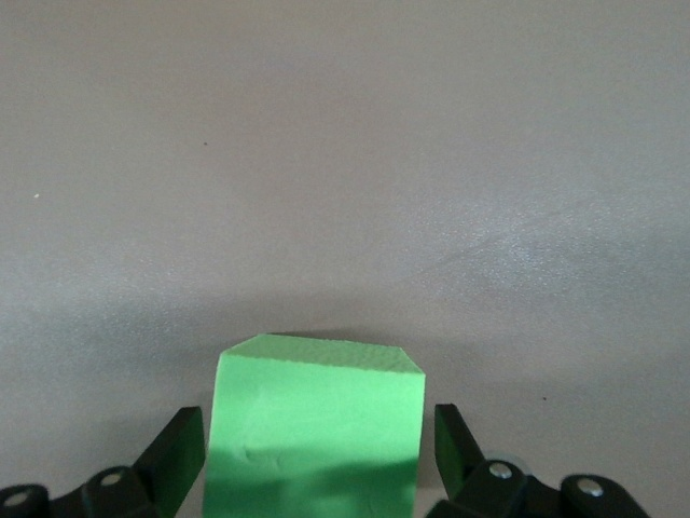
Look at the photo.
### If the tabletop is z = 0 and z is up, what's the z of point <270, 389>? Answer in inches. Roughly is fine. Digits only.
2

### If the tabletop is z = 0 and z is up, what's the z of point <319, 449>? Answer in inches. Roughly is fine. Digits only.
2

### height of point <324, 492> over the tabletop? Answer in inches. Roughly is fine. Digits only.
2

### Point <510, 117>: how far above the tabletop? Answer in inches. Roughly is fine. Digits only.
0

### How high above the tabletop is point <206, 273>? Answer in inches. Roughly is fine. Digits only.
0

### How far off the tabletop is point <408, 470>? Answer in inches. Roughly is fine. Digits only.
2

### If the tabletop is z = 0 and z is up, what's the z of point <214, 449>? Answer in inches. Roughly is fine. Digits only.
2

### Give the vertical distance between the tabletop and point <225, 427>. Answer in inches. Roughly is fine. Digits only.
2

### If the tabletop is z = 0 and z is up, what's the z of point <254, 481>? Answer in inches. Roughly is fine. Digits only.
2

